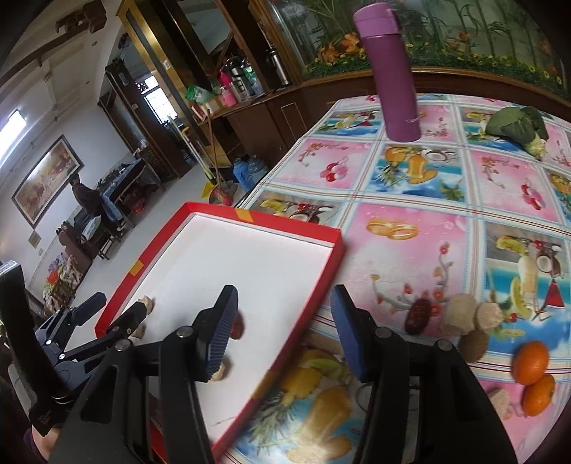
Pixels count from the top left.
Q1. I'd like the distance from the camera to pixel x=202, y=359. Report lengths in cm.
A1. 7.0 centimeters

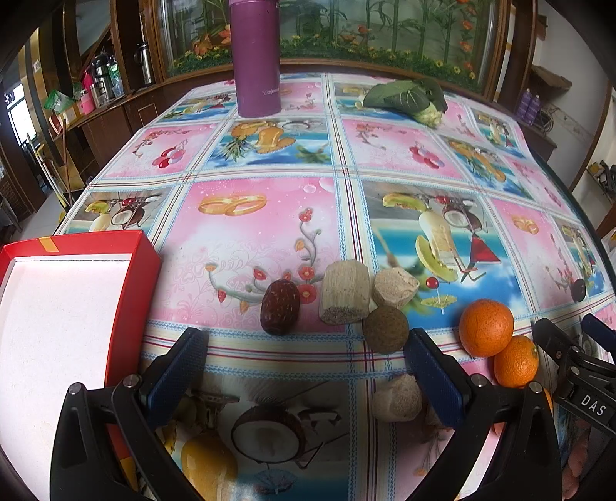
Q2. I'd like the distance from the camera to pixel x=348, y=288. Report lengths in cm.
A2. 10.7 centimeters

